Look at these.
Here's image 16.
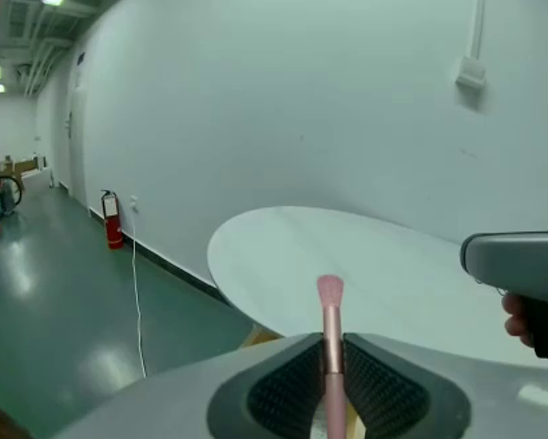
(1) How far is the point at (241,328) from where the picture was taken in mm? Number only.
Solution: 1059
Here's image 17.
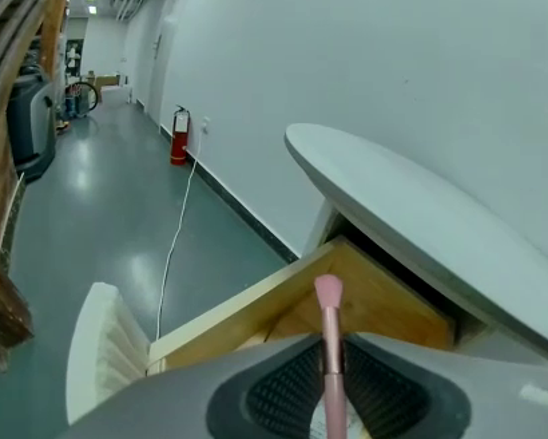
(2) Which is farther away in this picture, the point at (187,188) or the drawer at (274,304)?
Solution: point at (187,188)
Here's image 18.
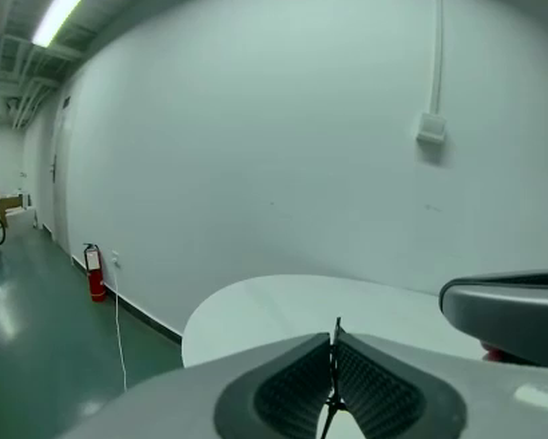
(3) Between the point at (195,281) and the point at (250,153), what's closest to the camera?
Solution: point at (250,153)
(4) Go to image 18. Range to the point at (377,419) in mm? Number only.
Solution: 56
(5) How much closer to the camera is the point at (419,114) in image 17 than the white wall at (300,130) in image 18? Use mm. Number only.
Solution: 229
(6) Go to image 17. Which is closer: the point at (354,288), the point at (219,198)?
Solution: point at (354,288)
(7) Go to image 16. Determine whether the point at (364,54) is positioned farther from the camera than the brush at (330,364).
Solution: yep
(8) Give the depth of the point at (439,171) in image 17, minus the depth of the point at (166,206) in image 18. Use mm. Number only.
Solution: -575
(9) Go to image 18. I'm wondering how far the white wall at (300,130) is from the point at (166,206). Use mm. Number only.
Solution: 767
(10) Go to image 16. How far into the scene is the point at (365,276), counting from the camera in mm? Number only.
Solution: 313
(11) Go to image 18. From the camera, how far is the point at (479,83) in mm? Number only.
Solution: 400
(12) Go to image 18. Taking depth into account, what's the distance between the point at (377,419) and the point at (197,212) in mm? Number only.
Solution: 982
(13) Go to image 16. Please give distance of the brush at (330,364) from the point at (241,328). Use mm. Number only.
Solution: 1119
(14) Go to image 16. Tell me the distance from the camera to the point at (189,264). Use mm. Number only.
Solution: 1267
